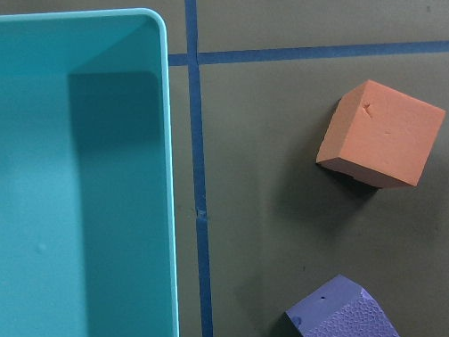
Compared to the purple cube located at column 343, row 324, is the orange cube located at column 381, row 135 down or up on screen? up
Looking at the gripper camera image, is the orange cube located at column 381, row 135 narrower than 10 centimeters? Return a boolean. true
Which lateral direction should the purple cube located at column 343, row 324 be displaced in so that it is horizontally centred in the frame, the camera remaining stationary? left
